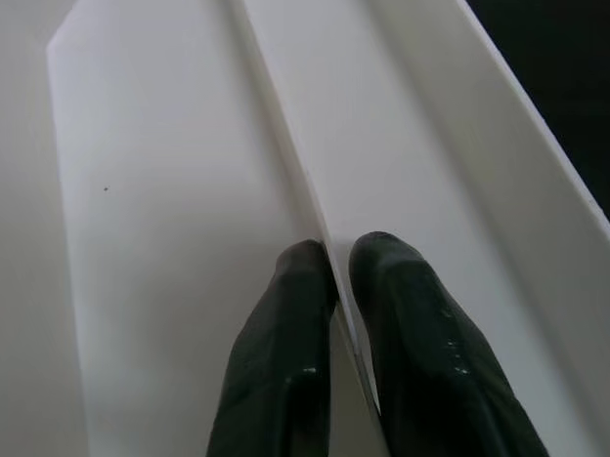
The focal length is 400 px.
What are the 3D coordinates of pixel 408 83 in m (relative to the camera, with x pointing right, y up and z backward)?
(0.033, 0.047, -0.125)

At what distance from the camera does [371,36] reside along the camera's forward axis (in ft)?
0.439

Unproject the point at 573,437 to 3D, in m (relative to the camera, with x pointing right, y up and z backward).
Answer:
(0.060, -0.047, -0.086)

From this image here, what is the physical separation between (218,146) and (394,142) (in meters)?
0.057

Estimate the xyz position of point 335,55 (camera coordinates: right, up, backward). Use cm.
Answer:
(1.1, 5.9, -13.3)

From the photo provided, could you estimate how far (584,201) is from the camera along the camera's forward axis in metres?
0.103

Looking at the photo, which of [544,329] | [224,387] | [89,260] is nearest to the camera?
[224,387]

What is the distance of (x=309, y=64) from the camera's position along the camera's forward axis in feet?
0.434

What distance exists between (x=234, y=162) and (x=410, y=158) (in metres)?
0.055

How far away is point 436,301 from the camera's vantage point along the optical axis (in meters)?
0.065

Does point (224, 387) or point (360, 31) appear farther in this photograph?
point (360, 31)

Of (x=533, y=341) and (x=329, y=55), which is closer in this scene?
(x=533, y=341)

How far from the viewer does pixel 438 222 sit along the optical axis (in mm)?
109

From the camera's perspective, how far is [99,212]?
0.136m

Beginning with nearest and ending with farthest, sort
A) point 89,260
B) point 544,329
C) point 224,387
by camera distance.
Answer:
point 224,387 < point 544,329 < point 89,260

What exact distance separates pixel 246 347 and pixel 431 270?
1.46 inches

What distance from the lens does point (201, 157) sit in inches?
5.14

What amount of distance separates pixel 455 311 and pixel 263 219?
0.068 m

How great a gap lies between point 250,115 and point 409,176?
57 mm

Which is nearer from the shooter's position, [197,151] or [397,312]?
[397,312]

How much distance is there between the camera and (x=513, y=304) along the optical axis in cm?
9.9

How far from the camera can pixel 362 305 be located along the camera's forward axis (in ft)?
0.268
